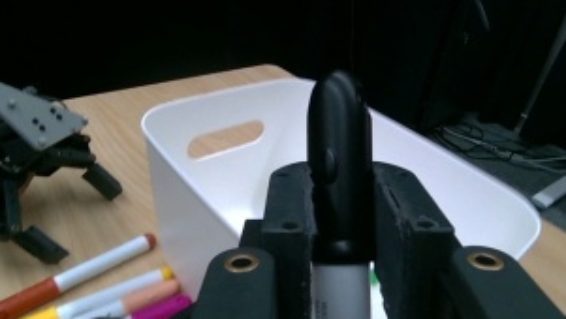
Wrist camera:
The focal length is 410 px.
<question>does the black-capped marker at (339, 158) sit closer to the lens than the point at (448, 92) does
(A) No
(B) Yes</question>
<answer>B</answer>
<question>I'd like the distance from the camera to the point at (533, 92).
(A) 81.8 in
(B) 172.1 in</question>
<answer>A</answer>
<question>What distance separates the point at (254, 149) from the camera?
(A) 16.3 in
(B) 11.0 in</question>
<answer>A</answer>
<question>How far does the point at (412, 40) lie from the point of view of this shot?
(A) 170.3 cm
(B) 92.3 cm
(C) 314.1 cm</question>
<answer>A</answer>
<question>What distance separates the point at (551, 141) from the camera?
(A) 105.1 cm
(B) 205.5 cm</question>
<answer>B</answer>
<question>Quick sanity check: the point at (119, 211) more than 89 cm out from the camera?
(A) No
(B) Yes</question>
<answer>A</answer>
